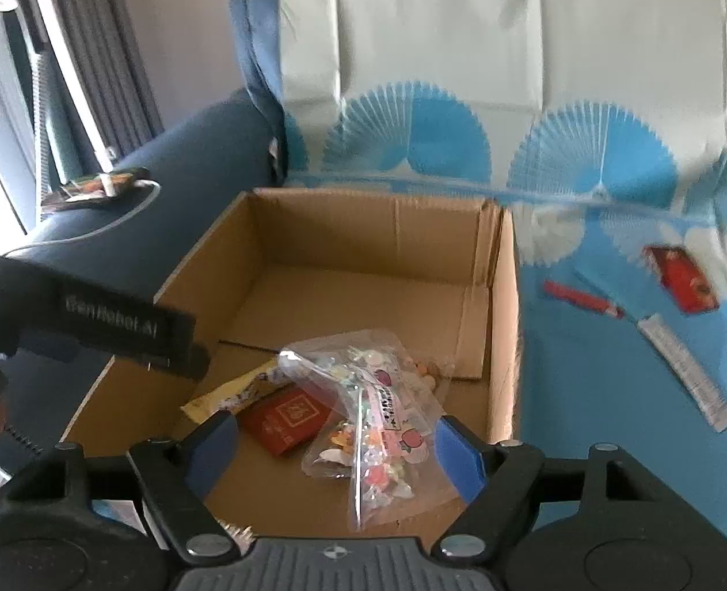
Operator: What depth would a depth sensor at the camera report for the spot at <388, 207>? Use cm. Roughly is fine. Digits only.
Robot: 43
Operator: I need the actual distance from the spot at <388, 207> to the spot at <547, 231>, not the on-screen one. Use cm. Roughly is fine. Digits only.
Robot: 27
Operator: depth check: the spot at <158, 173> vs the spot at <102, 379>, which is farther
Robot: spot at <158, 173>
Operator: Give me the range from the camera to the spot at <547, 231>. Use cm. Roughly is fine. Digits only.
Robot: 56
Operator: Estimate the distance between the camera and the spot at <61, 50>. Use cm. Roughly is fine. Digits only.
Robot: 58
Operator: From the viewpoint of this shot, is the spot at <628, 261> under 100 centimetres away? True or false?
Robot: true
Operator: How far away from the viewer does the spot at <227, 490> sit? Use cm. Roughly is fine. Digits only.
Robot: 30
